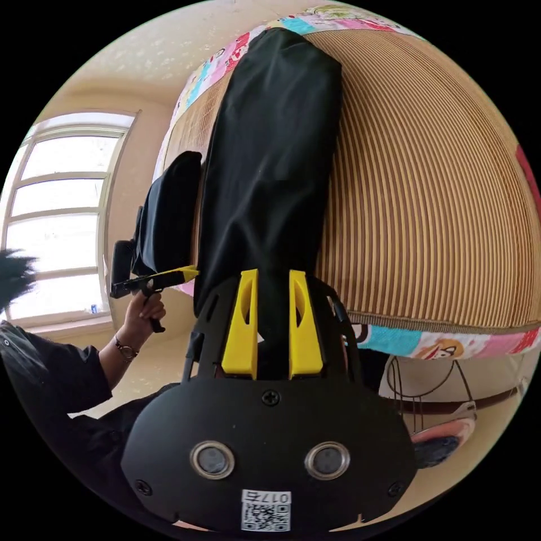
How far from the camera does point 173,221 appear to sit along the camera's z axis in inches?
13.86

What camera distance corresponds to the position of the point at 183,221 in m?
0.366

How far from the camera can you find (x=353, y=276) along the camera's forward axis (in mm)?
174

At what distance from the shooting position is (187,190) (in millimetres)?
345

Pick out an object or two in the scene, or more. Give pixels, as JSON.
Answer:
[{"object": "window", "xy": [56, 213]}, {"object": "bed", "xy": [451, 344]}]
